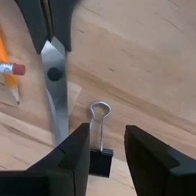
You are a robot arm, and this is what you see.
### The black binder clip near <99, 162>: lateral and vertical shift needed to align the TCP? Answer in centimeters. Roughly is fine. Positive means right and up.
(0, -4)

### If I'm the end effector, what's the offset to the adjacent scissors near <54, 93> from my fingertips? Answer in centimeters. Roughly is fine. Count right and up and forward as positive.
(-4, 1, 3)

